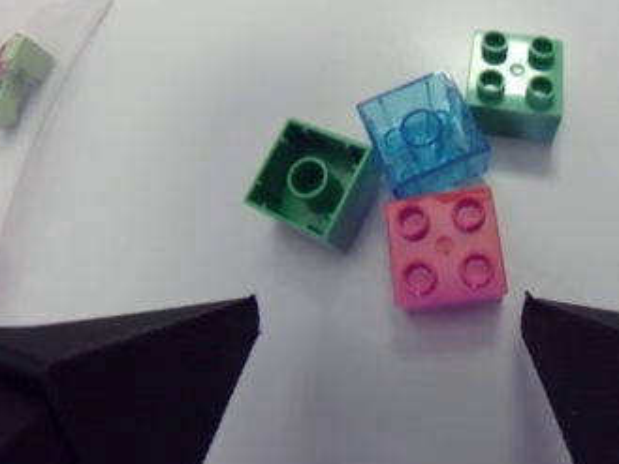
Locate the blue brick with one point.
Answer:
[416, 136]

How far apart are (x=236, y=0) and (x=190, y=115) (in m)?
0.068

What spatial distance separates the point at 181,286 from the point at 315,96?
0.300 ft

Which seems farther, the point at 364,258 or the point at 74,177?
the point at 74,177

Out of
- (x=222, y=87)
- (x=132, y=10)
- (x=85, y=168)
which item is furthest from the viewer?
(x=132, y=10)

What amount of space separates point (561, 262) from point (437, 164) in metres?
0.051

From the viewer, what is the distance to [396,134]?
12.7 cm

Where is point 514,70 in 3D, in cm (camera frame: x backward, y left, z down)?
(-11.9, -6.5, -5.2)

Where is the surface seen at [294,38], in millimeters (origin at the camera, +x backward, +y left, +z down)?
(-175, 9, -85)

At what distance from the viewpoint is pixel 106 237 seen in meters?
0.185

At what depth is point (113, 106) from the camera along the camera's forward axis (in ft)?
0.681

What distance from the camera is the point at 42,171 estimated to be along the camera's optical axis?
0.722 feet

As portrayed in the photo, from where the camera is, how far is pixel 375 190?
0.141 metres

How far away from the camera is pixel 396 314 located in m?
0.133

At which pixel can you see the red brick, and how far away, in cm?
(441, 252), 11.4 cm

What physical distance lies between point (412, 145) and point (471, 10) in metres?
0.077

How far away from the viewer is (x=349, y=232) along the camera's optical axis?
0.449ft

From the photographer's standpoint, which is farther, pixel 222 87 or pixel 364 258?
pixel 222 87

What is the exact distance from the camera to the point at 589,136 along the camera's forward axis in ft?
0.398
